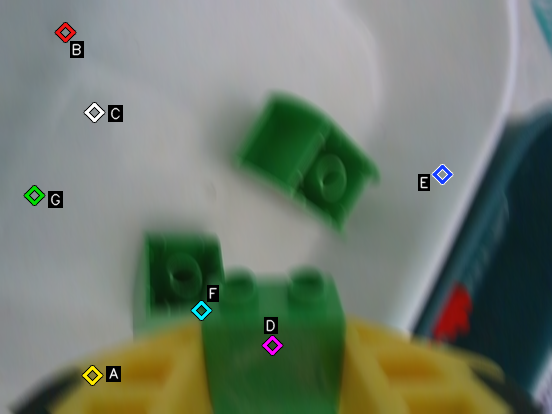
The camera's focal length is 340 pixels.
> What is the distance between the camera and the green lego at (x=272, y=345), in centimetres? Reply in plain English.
The camera sees the green lego at (x=272, y=345) at a depth of 7.3 cm.
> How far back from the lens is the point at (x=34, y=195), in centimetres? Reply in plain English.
The image puts the point at (x=34, y=195) at a depth of 11.6 cm.
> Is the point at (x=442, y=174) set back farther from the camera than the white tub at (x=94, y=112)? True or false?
true
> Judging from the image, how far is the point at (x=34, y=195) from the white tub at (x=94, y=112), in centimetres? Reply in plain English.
The vector from the point at (x=34, y=195) to the white tub at (x=94, y=112) has a length of 3.5 cm.
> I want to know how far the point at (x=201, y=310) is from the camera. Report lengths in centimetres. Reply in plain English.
In camera coordinates, the point at (x=201, y=310) has a depth of 12.9 cm.
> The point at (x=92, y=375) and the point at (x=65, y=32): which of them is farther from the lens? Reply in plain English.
Of the point at (x=92, y=375) and the point at (x=65, y=32), the one with the larger depth is the point at (x=65, y=32).
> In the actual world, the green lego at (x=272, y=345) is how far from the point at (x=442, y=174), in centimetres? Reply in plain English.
Going straight from the green lego at (x=272, y=345) to the point at (x=442, y=174) covers 11.6 cm.
